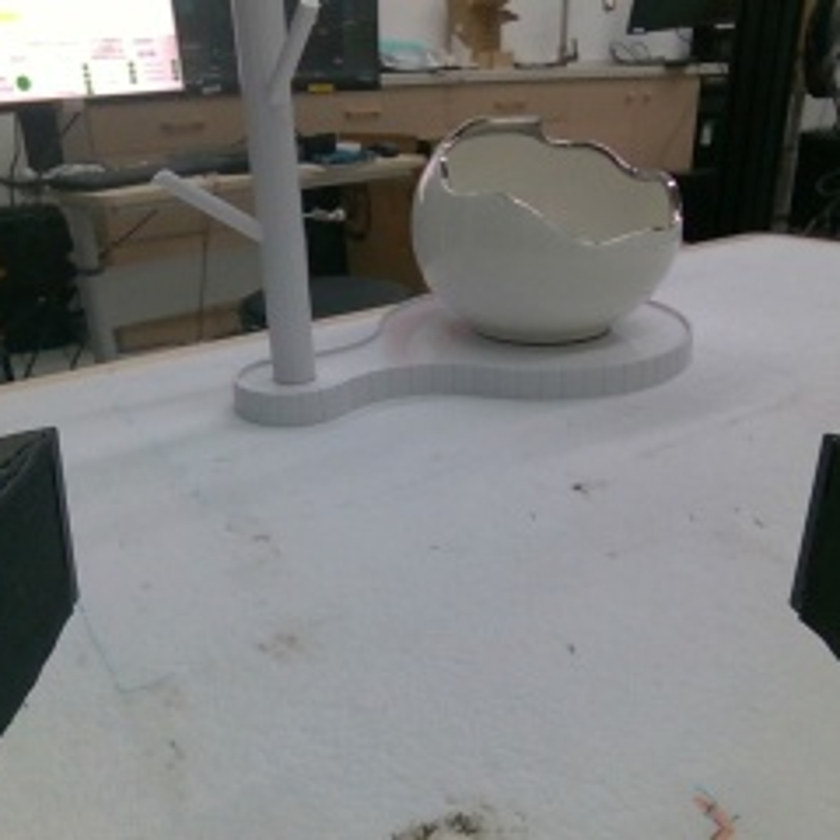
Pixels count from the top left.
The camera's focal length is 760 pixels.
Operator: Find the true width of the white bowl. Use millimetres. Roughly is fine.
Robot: 123 mm
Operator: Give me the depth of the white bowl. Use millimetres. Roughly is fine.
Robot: 347 mm
